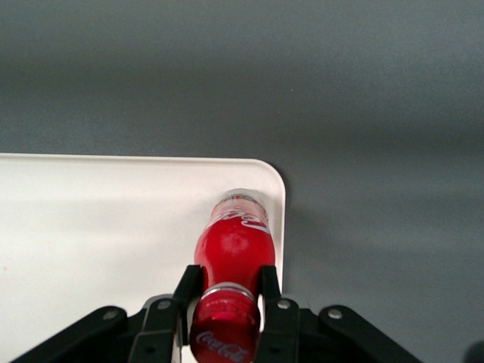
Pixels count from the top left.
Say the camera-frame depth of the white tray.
0.302m
